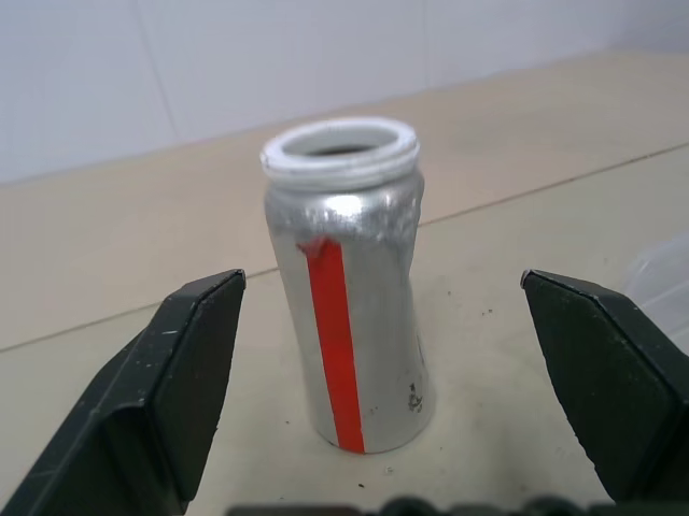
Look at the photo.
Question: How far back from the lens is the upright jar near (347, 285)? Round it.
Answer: 12 cm

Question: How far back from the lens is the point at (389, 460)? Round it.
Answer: 15 cm

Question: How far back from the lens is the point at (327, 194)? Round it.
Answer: 10 cm

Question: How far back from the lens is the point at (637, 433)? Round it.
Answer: 6 cm

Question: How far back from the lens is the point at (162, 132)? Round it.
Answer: 54 cm

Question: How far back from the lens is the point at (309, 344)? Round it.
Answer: 13 cm

